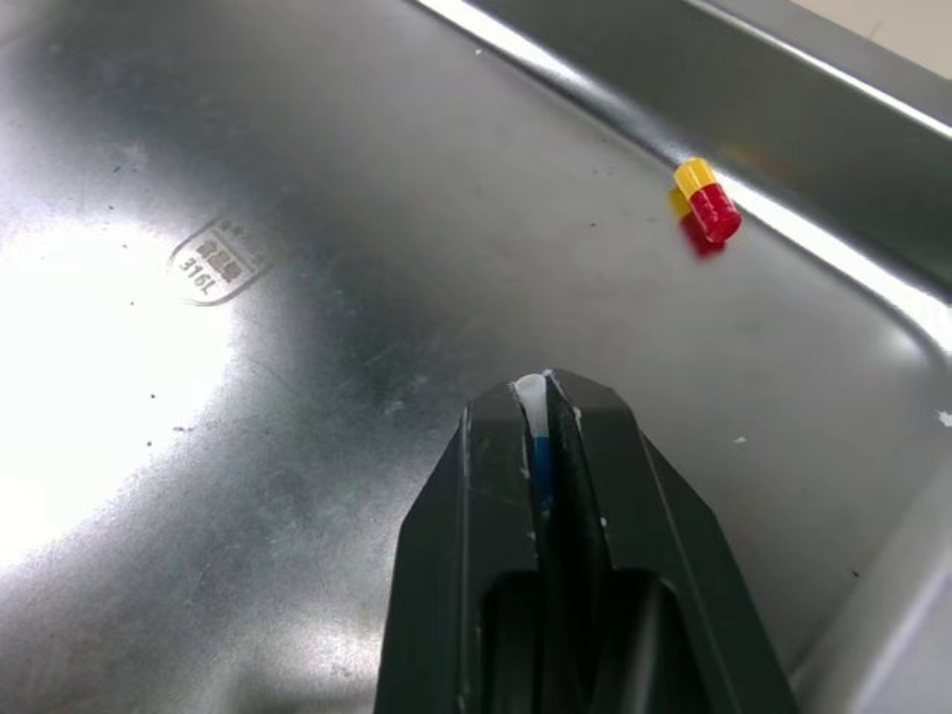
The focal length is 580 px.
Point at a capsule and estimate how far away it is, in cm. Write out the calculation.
Location: (711, 207)
Edges: (686, 161), (729, 237)
Apparent span = sqrt((729 - 686)^2 + (237 - 161)^2) = 87 px
Actual span ≈ 1.9 cm
Distance from the camera = focal length * actual span / apparent span = 580 * 1.9 / 87 = 12.7 cm
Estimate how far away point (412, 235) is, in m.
0.122
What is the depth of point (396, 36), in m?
0.149
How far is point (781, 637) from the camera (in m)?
0.088
